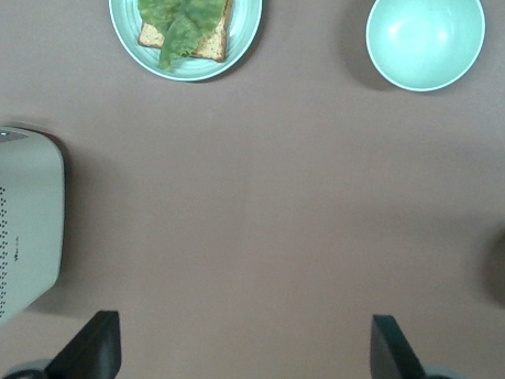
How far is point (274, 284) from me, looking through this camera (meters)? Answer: about 0.639 m
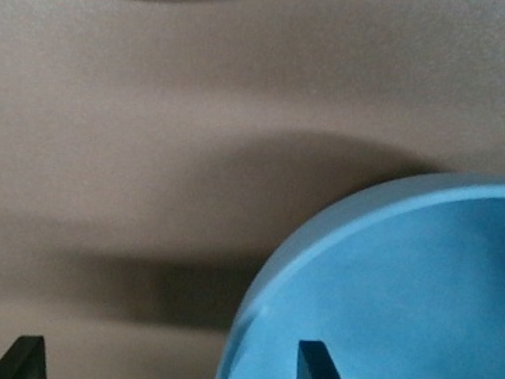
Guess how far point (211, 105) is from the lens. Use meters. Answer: about 0.177 m
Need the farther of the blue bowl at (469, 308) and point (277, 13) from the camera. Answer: the blue bowl at (469, 308)
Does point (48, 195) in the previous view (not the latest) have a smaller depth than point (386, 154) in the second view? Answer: no
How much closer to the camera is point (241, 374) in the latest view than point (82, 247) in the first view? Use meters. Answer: 0.495 m
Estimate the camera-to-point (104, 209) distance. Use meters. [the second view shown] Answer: about 0.188 m
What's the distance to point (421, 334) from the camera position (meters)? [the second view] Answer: about 0.204 m
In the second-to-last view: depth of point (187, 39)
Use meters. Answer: about 0.532 m
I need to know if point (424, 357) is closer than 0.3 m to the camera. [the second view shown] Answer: yes
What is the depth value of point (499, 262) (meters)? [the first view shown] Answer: about 0.585 m
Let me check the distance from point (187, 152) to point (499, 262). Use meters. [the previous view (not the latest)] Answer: about 0.467 m
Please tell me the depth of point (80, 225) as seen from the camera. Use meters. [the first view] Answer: about 0.660 m
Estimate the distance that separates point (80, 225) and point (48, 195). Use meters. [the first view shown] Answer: about 0.083 m
